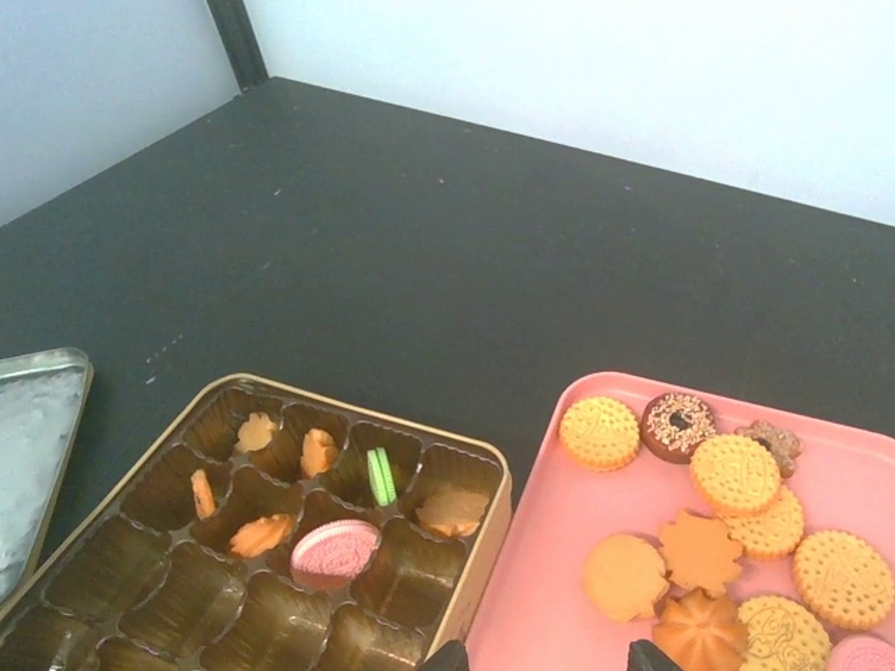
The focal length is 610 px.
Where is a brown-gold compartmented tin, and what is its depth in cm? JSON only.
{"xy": [364, 628], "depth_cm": 27.7}
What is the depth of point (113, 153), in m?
0.669
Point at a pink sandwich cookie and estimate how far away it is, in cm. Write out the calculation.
Location: (336, 548)
Opposite edges: (302, 585), (365, 521)
Span in the image = √((365 - 302)² + (585 - 521)²) = 90 px
Real span ≈ 4.0 cm
Distance from the camera = focal length · real span / span in the image = 610 · 4.0 / 90 = 27.1 cm
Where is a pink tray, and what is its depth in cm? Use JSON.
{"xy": [867, 485], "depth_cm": 34.0}
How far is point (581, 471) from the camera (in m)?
0.350
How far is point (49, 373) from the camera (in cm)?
40.8
